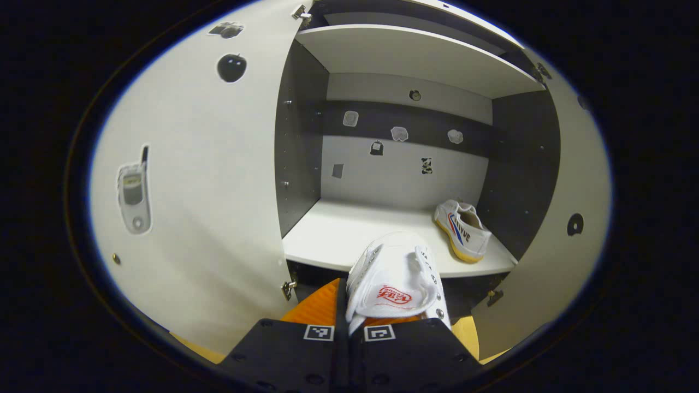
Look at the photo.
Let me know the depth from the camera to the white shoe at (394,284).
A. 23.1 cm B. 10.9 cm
B. 10.9 cm
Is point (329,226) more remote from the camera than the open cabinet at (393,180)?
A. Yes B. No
B. No
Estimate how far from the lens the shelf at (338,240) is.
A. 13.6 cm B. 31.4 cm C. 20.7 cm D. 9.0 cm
B. 31.4 cm
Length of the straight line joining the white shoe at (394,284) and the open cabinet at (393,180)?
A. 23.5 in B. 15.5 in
B. 15.5 in
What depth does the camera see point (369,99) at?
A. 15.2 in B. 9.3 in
A. 15.2 in
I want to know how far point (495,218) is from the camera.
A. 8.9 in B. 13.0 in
B. 13.0 in
